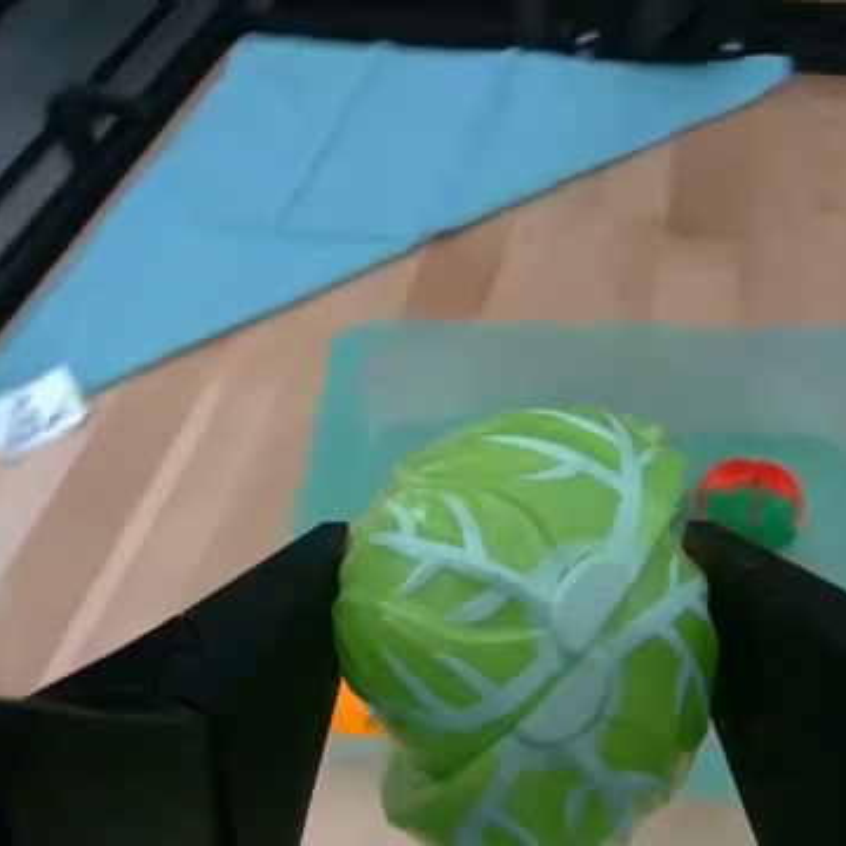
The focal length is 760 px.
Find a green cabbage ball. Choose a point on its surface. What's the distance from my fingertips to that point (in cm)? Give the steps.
Where the fingertips would meet: pixel (521, 564), depth ≈ 11.0 cm
Green cabbage ball: pixel (525, 633), depth ≈ 7.5 cm
Ahead = object depth - fingertip depth = 7.5 - 11.0 = -3.5 cm
Right of the fingertips ≈ -0.3 cm
Down from the fingertips ≈ 0.1 cm
Distance = √(ahead² + right² + down²) = √((-3.5)² + (-0.3)² + 0.1²) = 3.5 cm
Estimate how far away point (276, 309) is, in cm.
45.3
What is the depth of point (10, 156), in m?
2.108
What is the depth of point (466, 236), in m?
0.483
